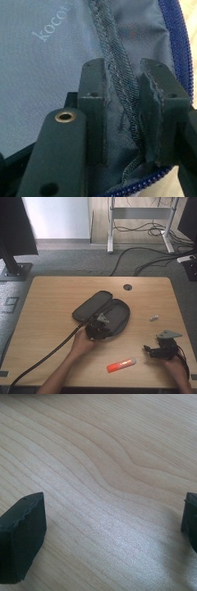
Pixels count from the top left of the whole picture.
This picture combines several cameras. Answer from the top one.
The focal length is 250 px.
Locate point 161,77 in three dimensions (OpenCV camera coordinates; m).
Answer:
(0.023, -0.008, 0.091)

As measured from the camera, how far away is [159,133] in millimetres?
83

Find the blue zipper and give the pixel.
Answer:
(175, 33)

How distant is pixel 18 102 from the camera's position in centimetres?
11.6

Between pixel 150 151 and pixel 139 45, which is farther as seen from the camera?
pixel 139 45

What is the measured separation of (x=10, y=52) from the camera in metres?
0.125

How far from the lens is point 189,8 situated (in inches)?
5.84

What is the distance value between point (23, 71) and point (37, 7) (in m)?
0.041

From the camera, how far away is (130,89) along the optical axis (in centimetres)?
11.0

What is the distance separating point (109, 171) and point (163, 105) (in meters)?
0.037

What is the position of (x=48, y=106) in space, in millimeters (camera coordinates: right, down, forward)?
(-23, 4, 118)

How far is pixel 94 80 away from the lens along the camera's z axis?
0.292ft

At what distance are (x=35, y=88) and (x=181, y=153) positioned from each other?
7.3cm

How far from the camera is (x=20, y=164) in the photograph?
2.76 inches

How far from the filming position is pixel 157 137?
8.4 centimetres

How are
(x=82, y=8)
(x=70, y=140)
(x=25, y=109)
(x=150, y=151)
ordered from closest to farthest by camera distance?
(x=70, y=140), (x=150, y=151), (x=25, y=109), (x=82, y=8)

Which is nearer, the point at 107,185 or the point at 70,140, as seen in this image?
the point at 70,140
